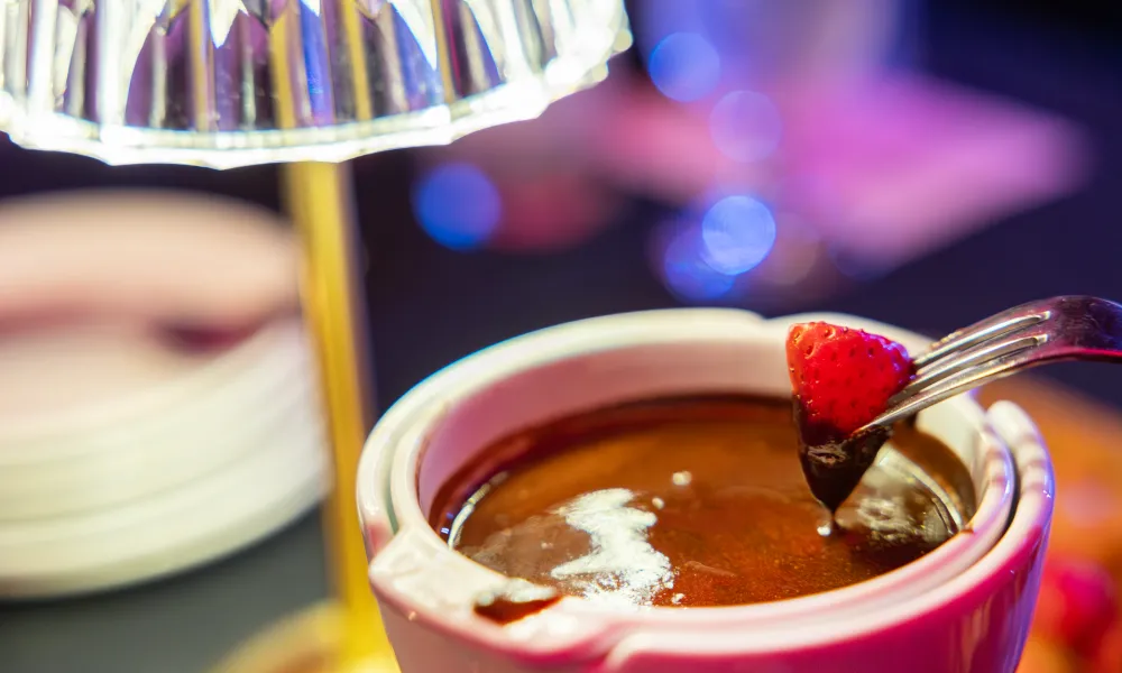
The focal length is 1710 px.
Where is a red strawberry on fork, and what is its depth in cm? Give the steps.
Pixel: (840, 400)
Endpoints: (831, 510), (847, 329)
Size in the image = √((847 - 831)² + (510 - 329)²) = 182 px
Actual size ≈ 3.2 cm
Depth = focal length × actual size / size in the image = 1710 × 3.2 / 182 = 30.1 cm
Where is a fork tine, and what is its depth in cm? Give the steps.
Pixel: (952, 388)
Endpoints: (857, 431), (1026, 350)
Size in the image = √((1026 - 857)² + (431 - 350)²) = 187 px
Actual size ≈ 3.1 cm
Depth = focal length × actual size / size in the image = 1710 × 3.1 / 187 = 28.3 cm
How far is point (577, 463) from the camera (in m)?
0.338
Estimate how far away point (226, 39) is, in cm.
31.4
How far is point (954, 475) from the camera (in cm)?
31.5
